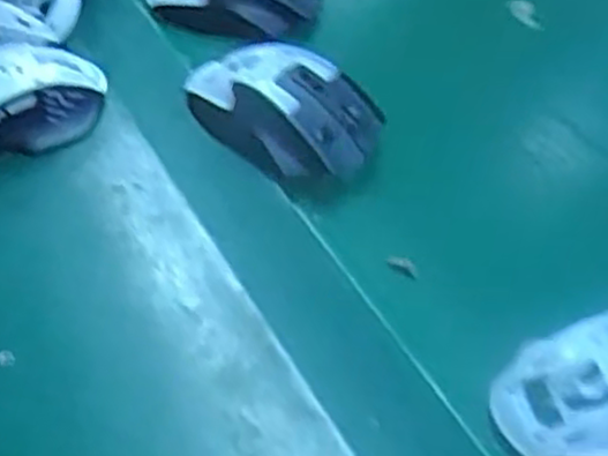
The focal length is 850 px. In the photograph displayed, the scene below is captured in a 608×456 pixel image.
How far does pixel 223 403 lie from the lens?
1.231ft

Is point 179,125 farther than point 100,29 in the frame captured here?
No

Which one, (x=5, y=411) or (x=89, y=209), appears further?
(x=89, y=209)

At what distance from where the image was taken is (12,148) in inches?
17.97

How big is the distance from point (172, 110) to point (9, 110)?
9.8 cm

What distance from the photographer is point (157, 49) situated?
537 mm

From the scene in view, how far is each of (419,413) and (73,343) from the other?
0.159 m

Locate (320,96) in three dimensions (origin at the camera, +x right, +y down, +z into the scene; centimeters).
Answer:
(0.8, -7.3, 48.0)

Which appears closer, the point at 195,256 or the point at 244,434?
the point at 244,434

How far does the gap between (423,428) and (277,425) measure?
64mm

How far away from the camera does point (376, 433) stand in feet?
1.244

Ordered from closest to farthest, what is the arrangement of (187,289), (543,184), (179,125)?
(187,289) → (179,125) → (543,184)

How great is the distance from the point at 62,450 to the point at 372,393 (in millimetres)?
139

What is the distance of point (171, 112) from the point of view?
49.6 cm

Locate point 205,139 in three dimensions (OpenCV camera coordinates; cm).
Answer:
(-5.5, -5.0, 47.7)

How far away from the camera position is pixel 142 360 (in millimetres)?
388

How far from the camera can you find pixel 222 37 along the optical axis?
544 mm

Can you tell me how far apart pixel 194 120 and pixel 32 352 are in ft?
0.562

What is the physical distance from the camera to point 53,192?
0.447m

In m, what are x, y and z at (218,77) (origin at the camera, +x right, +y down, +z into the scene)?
(-0.049, -0.087, 0.488)

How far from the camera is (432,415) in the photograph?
392 millimetres

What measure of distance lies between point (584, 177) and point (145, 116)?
82.7 cm

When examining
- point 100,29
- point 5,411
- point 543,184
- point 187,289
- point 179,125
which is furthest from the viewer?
point 543,184
